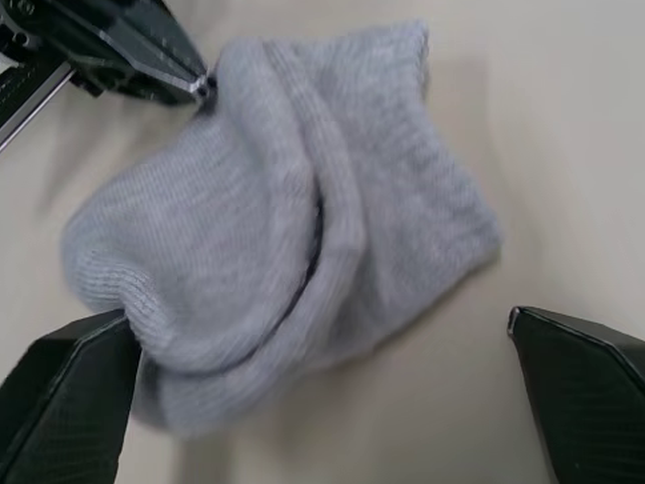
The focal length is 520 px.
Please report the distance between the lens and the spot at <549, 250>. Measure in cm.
The spot at <549, 250> sits about 10.6 centimeters away.
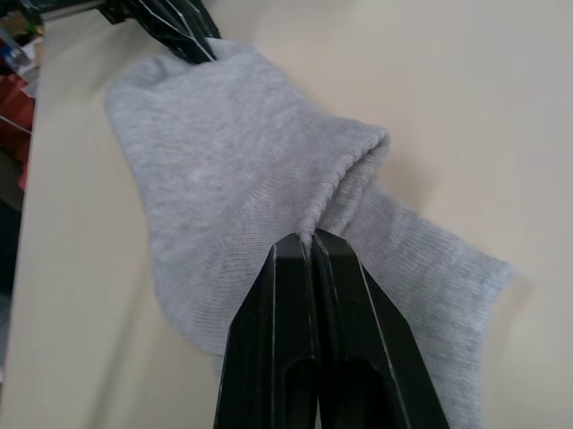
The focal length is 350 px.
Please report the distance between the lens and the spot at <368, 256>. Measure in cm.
The spot at <368, 256> sits about 10.0 centimeters away.
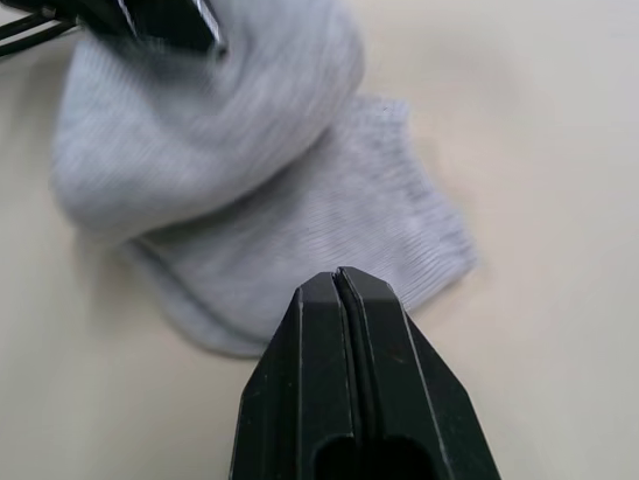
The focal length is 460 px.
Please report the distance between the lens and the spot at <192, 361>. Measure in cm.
The spot at <192, 361> sits about 11.1 centimeters away.
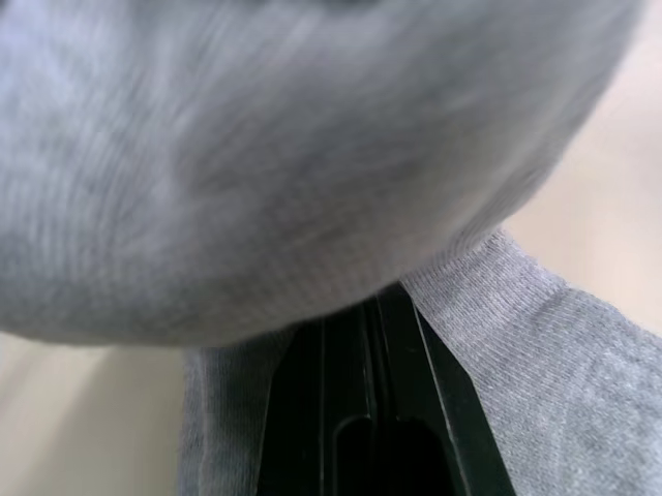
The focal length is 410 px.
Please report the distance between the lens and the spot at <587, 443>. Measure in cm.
The spot at <587, 443> sits about 7.3 centimeters away.
